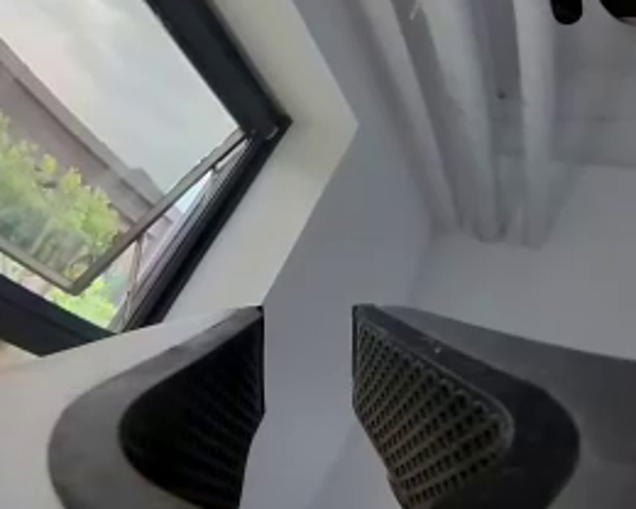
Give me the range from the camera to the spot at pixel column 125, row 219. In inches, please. 43.2 in
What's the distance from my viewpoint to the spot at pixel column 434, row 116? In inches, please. 45.7 in
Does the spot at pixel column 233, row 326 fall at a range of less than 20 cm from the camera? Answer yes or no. yes
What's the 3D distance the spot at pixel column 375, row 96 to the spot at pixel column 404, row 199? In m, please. 0.497 m
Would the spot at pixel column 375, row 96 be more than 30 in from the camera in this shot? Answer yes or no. yes
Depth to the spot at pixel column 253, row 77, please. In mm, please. 977 mm
